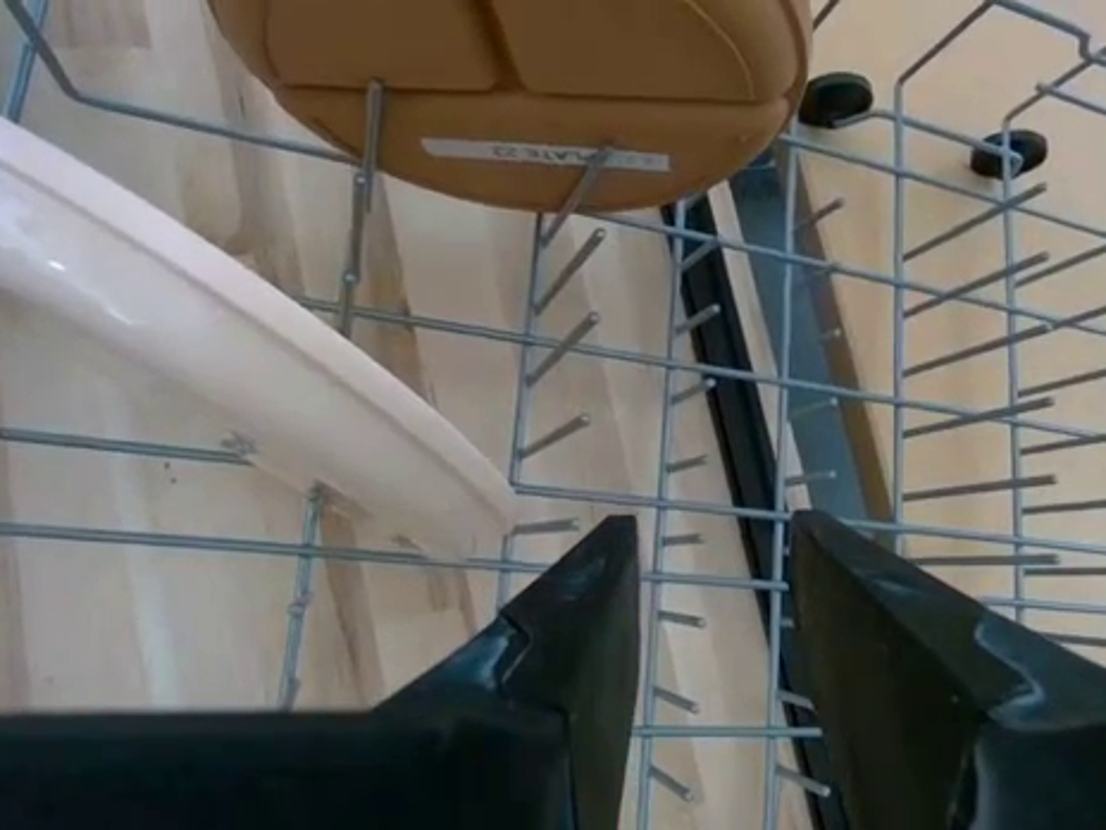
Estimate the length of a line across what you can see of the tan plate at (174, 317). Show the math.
Real size ≈ 2.5 cm
Edges: (143, 365), (220, 250)
Size in the image = √((220 − 143)² + (365 − 250)²) = 138 px
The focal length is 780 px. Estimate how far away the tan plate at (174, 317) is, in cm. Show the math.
Distance = focal length × real size ÷ size in the image = 780 × 2.5 ÷ 138 = 14.1 cm
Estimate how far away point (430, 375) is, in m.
0.364
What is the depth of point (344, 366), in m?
0.143
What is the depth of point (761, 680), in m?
0.389
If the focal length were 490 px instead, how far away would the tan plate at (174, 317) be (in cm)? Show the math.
Distance = focal length × real size ÷ size in the image = 490 × 2.5 ÷ 138 = 8.9 cm
